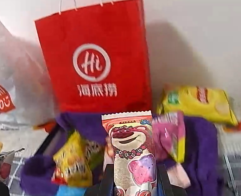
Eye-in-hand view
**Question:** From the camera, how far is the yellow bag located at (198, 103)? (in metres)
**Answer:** 0.423 metres.

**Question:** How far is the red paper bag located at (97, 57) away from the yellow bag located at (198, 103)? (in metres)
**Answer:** 0.247 metres.

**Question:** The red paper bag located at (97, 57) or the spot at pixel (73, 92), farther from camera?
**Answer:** The spot at pixel (73, 92).

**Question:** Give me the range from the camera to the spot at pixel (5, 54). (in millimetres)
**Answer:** 395 millimetres.

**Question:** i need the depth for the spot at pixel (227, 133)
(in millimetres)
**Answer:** 379 millimetres.

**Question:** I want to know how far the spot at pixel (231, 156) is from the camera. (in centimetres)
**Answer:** 31.0 centimetres.

